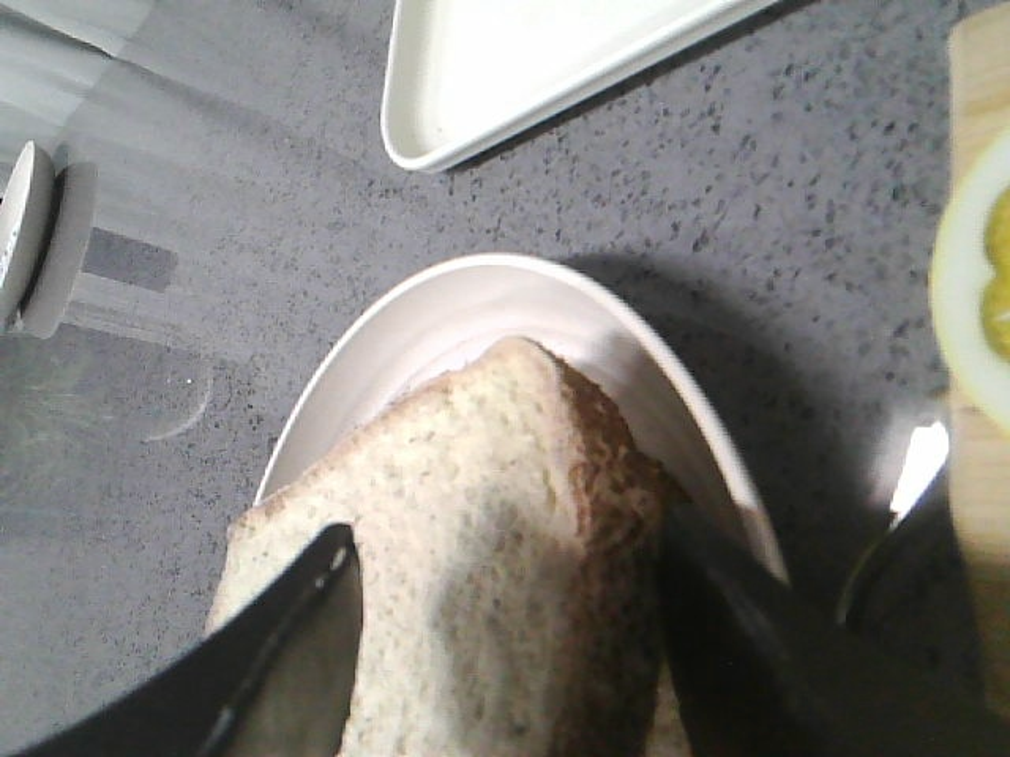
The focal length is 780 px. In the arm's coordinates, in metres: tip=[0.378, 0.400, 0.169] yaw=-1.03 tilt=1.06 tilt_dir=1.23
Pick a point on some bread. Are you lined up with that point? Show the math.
Bread: at (499, 495)
Spot straight below the gripper: (539, 575)
Gap right in the image ≈ -0.009 m
Gap up in the image ≈ 0.014 m
Image right, in the arm's axes = (cos(yaw), sin(yaw)) = (cos(-1.03), sin(-1.03)) = (0.515, -0.857)
Image up, in the arm's axes = (-sin(yaw), cos(yaw)) = (0.857, 0.515)
Move = gap right × image right + gap up × image up = -0.009 × (0.515, -0.857) + 0.014 × (0.857, 0.515) = (0.007, 0.015) m
New position = tip + move = (0.378, 0.400) + (0.007, 0.015) = (0.385, 0.415) m
Length of the move = √(0.007² + 0.015²) = 0.017 m
Lined up (within 0.02 m)? 0.017 < 0.02, so yes
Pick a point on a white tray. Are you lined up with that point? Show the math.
White tray: at (478, 70)
Spot straight below the gripper: (539, 575)
Gap right in the image ≈ -0.068 m
Gap up in the image ≈ 0.171 m
Image right, in the arm's axes = (cos(yaw), sin(yaw)) = (cos(-1.03), sin(-1.03)) = (0.515, -0.857)
Image up, in the arm's axes = (-sin(yaw), cos(yaw)) = (0.857, 0.515)
Move = gap right × image right + gap up × image up = -0.068 × (0.515, -0.857) + 0.171 × (0.857, 0.515) = (0.112, 0.146) m
New position = tip + move = (0.378, 0.400) + (0.112, 0.146) = (0.490, 0.546) m
Length of the move = √(0.112² + 0.146²) = 0.184 m
Lined up (within 0.02 m)? 0.184 ≥ 0.02, so no
